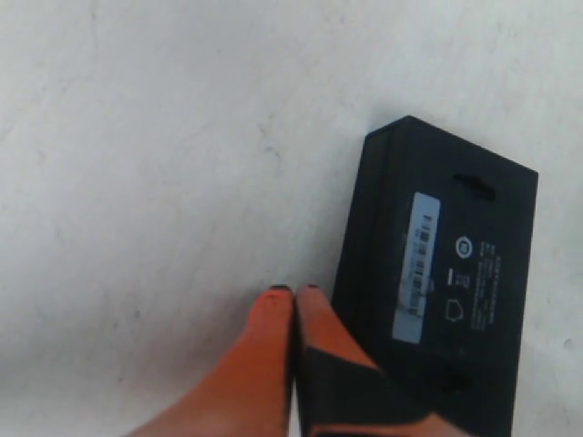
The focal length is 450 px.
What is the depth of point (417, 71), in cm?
15.8
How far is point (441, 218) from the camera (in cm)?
12.6
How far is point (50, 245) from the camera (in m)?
0.108
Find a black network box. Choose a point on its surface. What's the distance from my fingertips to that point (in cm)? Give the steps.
Where the fingertips would meet: pixel (296, 317), depth ≈ 12.0 cm
Black network box: pixel (430, 290), depth ≈ 12.1 cm
Forward = object depth − fingertip depth = 12.1 − 12.0 = 0.1 cm
Right of the fingertips ≈ 3.6 cm
Down from the fingertips ≈ -0.7 cm
Straight-line distance = √(forward² + right² + down²) = √(0.1² + 3.6² + (-0.7)²) = 3.7 cm
